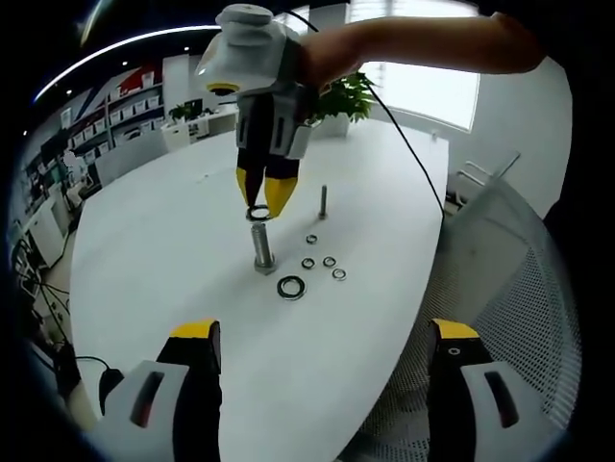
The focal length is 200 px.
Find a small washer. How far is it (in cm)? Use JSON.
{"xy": [286, 295], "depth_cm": 23.7}
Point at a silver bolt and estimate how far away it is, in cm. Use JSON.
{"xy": [265, 260], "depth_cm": 25.3}
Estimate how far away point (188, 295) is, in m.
0.224
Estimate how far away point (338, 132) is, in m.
0.903
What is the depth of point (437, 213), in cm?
41.2
